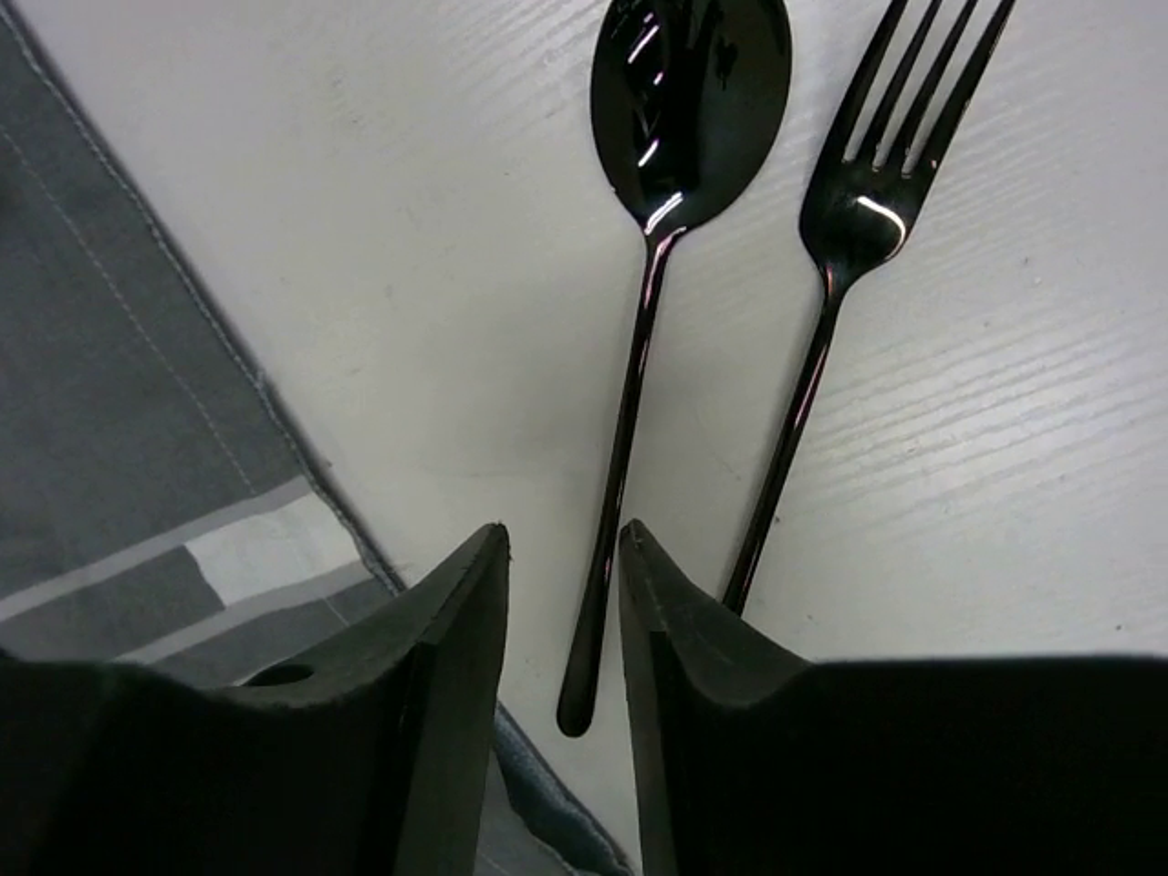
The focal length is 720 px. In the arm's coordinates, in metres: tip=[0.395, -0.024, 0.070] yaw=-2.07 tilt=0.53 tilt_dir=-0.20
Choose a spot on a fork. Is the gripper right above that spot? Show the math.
Fork: pixel (862, 205)
Where the gripper would land: (598, 453)
Gap right in the image ≈ 0.059 m
Gap up in the image ≈ 0.063 m
Image right, in the arm's axes = (cos(yaw), sin(yaw)) = (cos(-2.07), sin(-2.07)) = (-0.479, -0.878)
Image up, in the arm's axes = (-sin(yaw), cos(yaw)) = (0.878, -0.479)
Move = gap right × image right + gap up × image up = 0.059 × (-0.479, -0.878) + 0.063 × (0.878, -0.479) = (0.027, -0.082) m
Goal = tip + move = (0.395, -0.024) + (0.027, -0.082) = (0.422, -0.106) m
Length of the move = √(0.027² + (-0.082)²) = 0.086 m
Lined up (within 0.02 m)? 0.086 ≥ 0.02, so no
